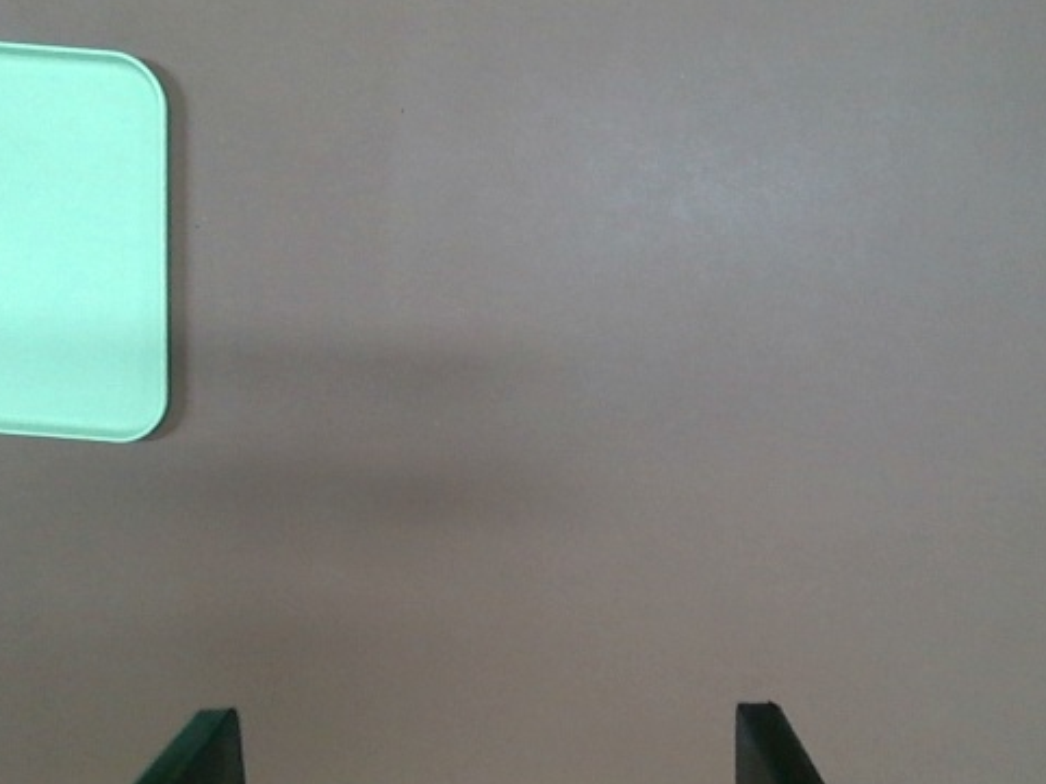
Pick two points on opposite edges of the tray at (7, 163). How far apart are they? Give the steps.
Real size ~ 26.8 cm
Opposite edges: (6, 44), (6, 433)
Apparent size = 433 - 44 = 389 px
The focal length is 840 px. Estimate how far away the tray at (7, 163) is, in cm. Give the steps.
Depth = focal length * real size / apparent size = 840 * 26.8 / 389 = 57.9 cm
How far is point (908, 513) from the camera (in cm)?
61.2
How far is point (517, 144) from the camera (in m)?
0.566
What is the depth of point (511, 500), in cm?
61.4
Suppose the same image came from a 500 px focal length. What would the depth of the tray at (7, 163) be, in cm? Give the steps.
Depth = focal length * real size / apparent size = 500 * 26.8 / 389 = 34.4 cm
